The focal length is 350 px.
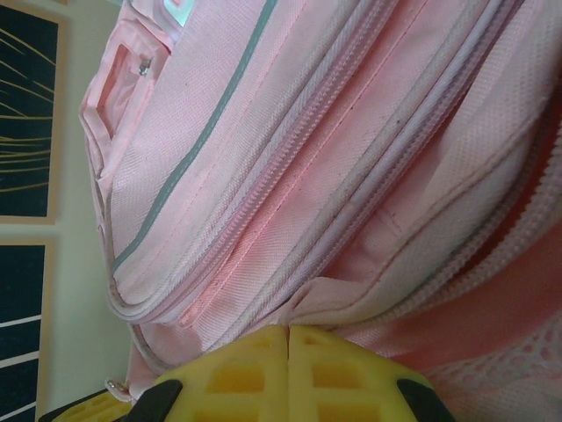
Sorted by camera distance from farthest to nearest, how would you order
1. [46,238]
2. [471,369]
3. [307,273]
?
[46,238]
[307,273]
[471,369]

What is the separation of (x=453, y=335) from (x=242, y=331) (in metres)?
0.06

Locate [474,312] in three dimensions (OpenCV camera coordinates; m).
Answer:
(0.039, 0.020, 0.069)

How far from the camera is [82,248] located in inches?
21.34

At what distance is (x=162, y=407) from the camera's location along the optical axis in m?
0.06

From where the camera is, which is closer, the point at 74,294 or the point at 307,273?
the point at 307,273

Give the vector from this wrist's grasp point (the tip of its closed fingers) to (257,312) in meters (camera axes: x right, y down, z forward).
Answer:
(-0.009, -0.005, 0.011)

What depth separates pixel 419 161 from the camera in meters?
0.08

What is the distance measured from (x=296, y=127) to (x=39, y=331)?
58.6 cm

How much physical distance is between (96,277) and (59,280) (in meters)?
0.05

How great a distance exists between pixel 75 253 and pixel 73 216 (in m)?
0.06

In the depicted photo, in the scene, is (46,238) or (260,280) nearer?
(260,280)

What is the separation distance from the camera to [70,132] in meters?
0.54

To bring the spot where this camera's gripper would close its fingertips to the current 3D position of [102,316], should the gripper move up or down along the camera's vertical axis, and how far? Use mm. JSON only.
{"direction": "down", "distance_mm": 129}

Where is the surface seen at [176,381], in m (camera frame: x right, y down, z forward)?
(-0.019, 0.031, 0.063)

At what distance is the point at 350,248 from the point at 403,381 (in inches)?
1.42

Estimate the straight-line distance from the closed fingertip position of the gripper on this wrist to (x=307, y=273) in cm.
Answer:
1.9

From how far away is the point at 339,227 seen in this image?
0.283 ft

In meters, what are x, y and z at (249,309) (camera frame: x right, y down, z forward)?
(-0.009, 0.029, 0.106)

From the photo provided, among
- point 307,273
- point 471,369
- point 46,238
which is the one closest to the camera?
point 471,369

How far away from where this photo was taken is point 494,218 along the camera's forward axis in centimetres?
6.3

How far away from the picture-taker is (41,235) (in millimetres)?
515

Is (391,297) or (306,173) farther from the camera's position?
(306,173)

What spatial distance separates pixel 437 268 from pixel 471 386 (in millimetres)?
26

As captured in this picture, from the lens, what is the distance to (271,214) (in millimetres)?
104

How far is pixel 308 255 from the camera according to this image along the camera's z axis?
9.2 cm

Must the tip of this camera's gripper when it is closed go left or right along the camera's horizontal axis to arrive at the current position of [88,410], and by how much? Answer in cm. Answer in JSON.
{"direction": "left", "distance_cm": 10.7}
